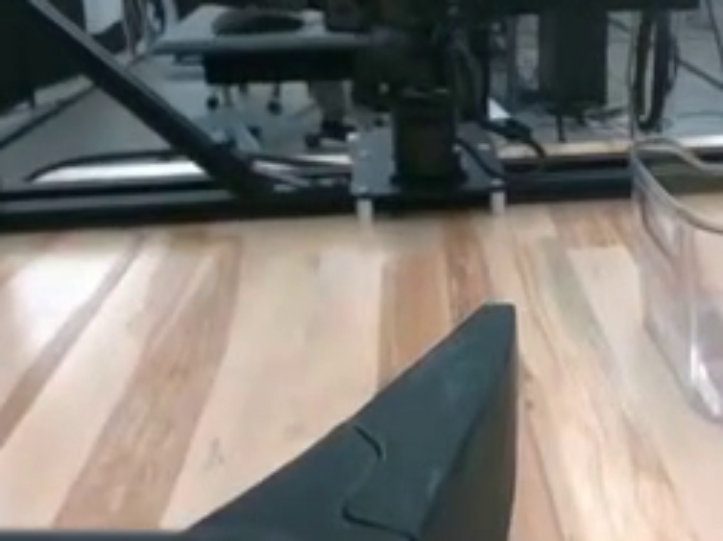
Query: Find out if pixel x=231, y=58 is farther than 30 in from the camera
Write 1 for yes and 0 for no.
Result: 1
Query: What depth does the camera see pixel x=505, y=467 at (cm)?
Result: Looks like 9.3 cm.
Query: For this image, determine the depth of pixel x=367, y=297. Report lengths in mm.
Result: 609 mm or so.
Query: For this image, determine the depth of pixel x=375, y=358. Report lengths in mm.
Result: Around 535 mm.
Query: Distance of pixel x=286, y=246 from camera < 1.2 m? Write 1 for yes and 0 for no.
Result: 1
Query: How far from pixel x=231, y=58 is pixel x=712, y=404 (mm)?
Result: It's about 879 mm.
